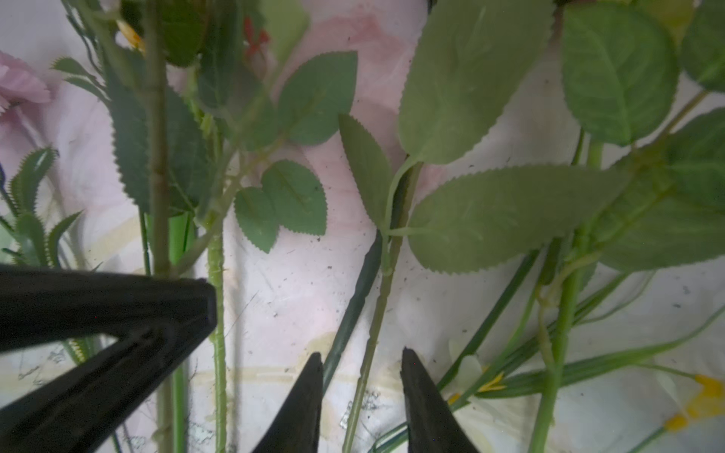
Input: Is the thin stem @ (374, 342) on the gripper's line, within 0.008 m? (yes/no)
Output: no
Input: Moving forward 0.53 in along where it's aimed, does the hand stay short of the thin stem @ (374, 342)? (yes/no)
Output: yes
